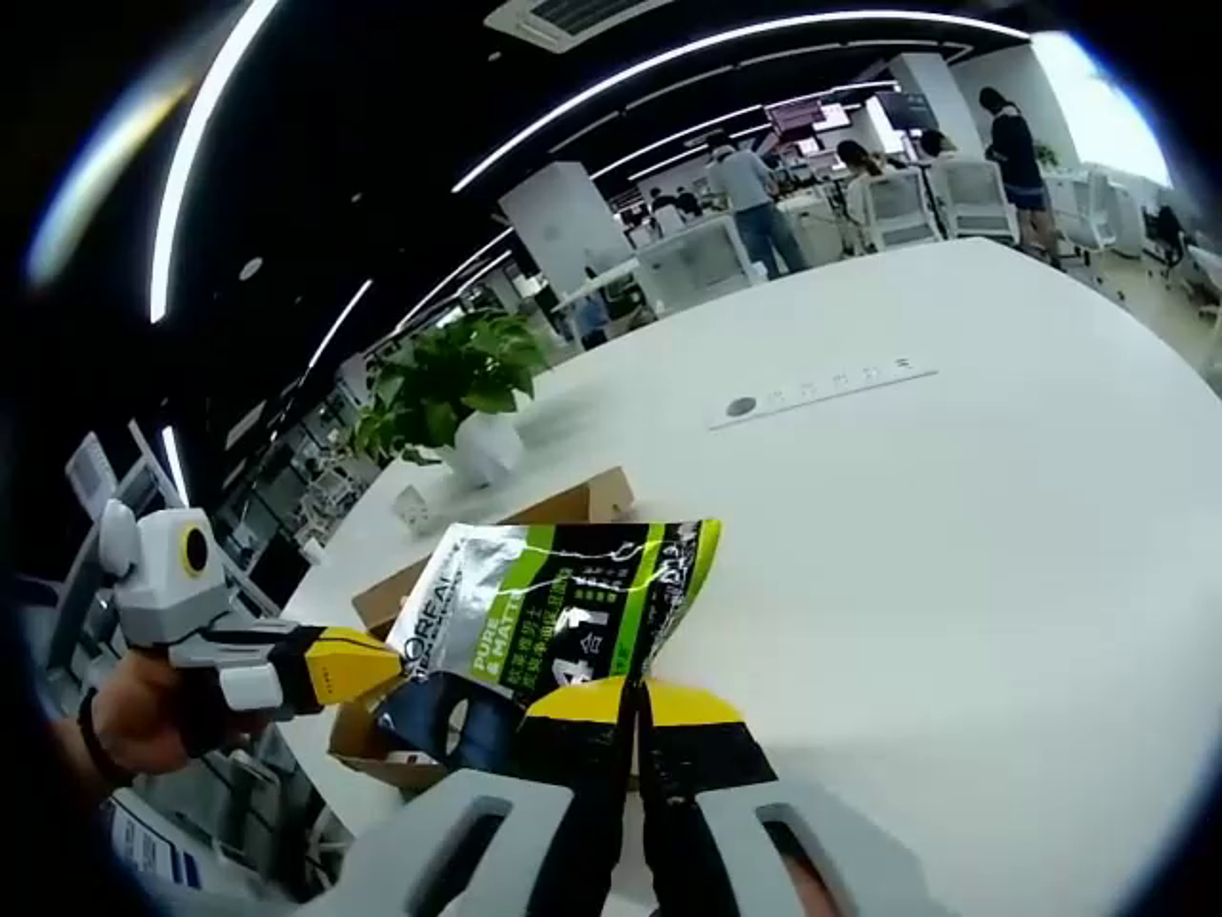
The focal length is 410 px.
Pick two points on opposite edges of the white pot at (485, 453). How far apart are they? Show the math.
Real size ≈ 13.8 cm
Edges: (458, 476), (511, 423)
Apparent size = √((511 - 458)² + (476 - 423)²) = 75 px
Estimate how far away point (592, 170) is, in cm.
463.9
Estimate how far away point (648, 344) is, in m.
0.881
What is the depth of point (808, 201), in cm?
218.5
